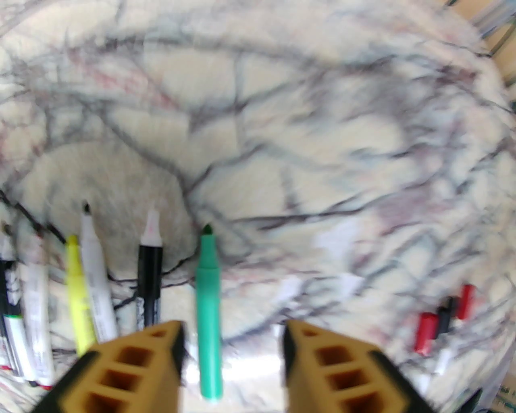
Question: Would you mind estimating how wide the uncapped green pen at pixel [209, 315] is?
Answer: About 14 millimeters.

